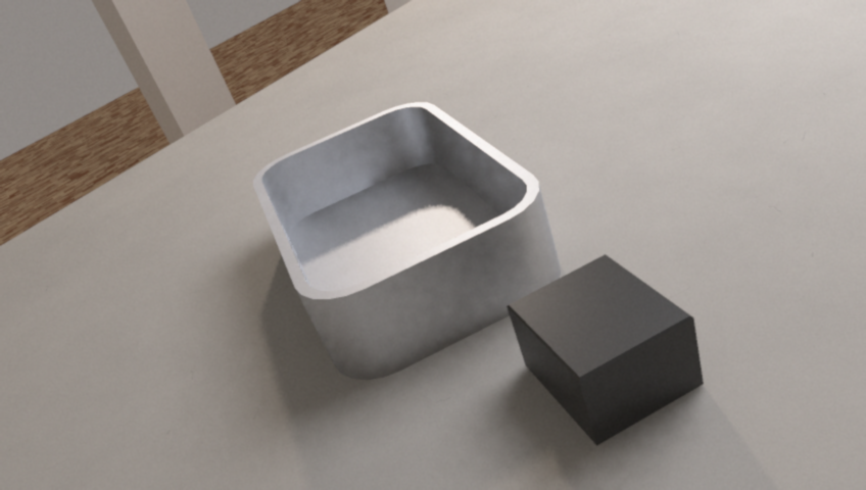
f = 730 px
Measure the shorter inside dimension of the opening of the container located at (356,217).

9.0 centimeters

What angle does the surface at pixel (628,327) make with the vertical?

90°

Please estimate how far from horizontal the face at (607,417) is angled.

90°

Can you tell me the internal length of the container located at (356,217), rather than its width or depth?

14.3 centimeters

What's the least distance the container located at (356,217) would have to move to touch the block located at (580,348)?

2.8 centimeters

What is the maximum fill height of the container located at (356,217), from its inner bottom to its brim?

3.5 centimeters

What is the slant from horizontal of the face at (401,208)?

0°

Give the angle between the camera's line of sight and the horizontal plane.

31°

